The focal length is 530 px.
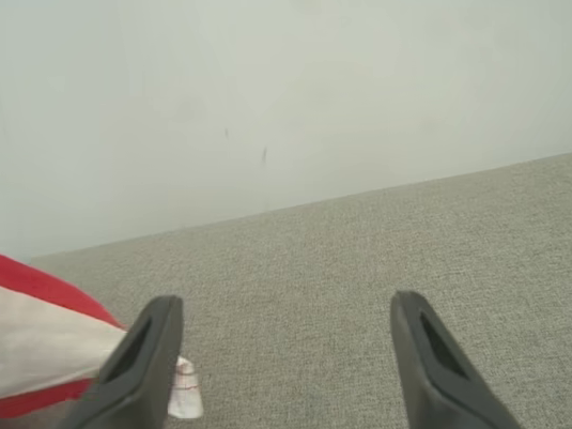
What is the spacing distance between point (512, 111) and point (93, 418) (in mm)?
528

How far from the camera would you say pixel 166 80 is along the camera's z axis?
0.548 metres

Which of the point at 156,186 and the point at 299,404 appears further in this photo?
the point at 156,186

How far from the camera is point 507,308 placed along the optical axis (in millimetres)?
247

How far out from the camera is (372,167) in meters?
0.563

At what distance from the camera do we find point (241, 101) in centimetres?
54.8

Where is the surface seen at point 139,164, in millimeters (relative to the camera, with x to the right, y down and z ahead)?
(-160, -54, 590)

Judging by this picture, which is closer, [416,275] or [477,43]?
[416,275]

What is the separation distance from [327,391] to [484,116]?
15.32 inches

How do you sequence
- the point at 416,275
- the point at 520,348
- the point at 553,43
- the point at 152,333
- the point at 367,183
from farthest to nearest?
the point at 367,183 → the point at 553,43 → the point at 416,275 → the point at 520,348 → the point at 152,333

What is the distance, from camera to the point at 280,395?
0.766ft

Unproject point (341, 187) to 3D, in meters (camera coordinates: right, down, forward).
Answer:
(0.061, -0.028, 0.576)

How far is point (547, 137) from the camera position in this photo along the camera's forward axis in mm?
526

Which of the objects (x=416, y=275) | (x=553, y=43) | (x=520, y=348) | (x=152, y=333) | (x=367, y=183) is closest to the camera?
(x=152, y=333)

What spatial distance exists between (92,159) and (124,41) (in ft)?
0.445

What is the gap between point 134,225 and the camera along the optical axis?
2.045 ft

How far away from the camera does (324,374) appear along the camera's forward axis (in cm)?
23.8

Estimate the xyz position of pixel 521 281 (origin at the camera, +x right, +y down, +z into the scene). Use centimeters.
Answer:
(11.9, 3.4, 26.2)

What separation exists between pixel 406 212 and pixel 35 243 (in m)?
0.480

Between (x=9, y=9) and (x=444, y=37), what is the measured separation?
0.421 metres

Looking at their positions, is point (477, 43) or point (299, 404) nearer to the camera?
point (299, 404)

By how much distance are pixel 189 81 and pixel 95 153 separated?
0.137 metres

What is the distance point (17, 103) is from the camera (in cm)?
57.5
